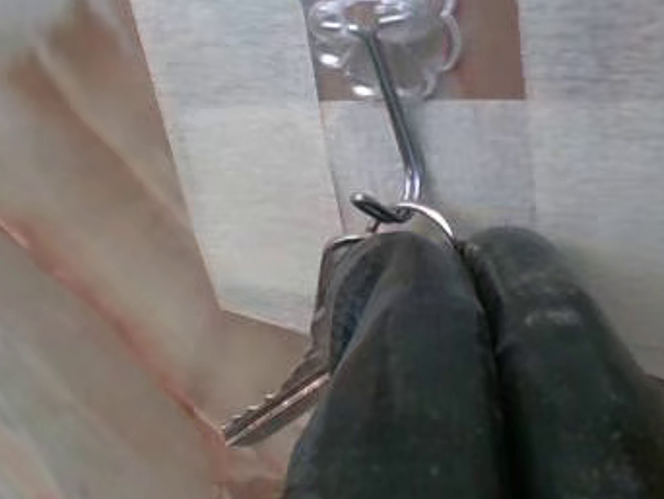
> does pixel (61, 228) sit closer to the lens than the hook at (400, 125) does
Nope.
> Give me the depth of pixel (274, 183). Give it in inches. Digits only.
4.9
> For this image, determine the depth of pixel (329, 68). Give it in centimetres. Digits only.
10.7
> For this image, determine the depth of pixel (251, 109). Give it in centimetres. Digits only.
11.9
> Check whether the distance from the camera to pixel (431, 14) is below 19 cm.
Yep.
